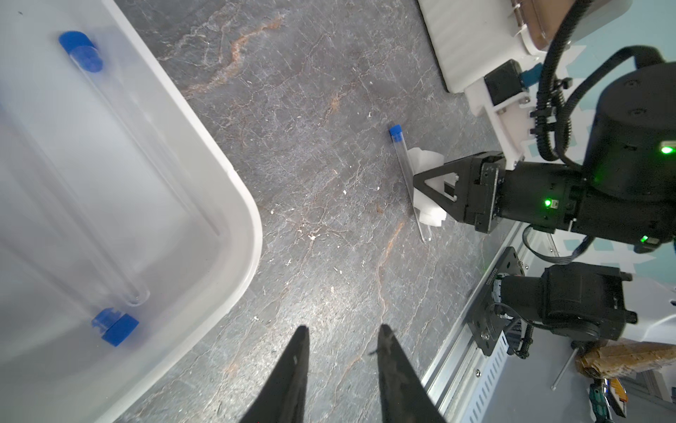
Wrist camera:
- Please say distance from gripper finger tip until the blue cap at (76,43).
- about 9.3 inches
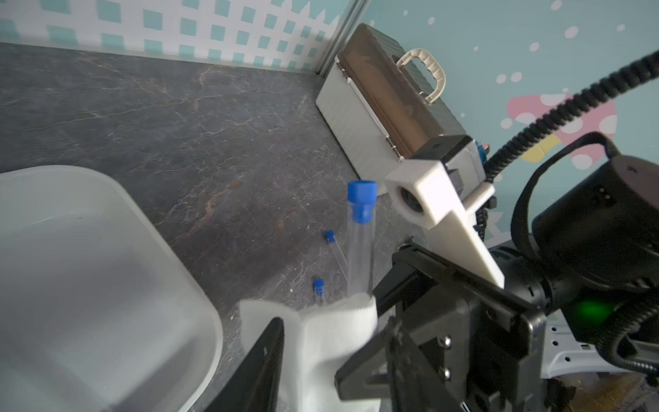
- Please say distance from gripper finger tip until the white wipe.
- about 1.3 inches
